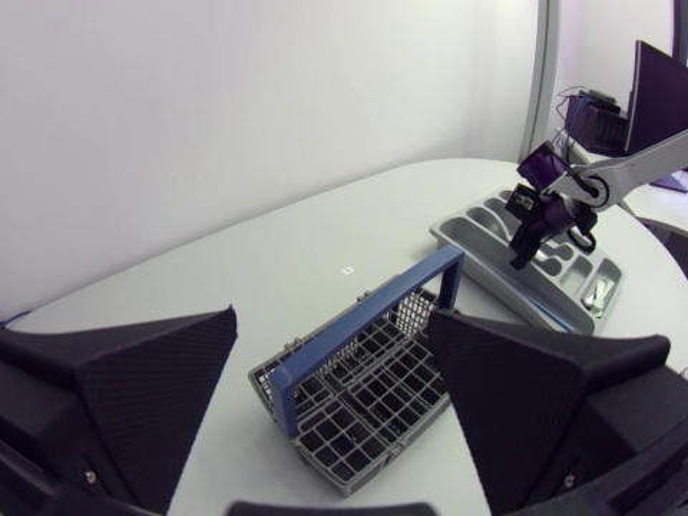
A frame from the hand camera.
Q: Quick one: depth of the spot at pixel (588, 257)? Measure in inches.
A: 20.1
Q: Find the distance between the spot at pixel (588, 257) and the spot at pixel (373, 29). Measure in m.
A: 0.689
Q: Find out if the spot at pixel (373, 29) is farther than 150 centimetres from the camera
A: no
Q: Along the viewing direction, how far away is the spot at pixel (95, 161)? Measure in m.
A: 0.453
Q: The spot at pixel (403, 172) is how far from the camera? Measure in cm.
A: 87.0
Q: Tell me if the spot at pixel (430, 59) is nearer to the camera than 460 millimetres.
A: no
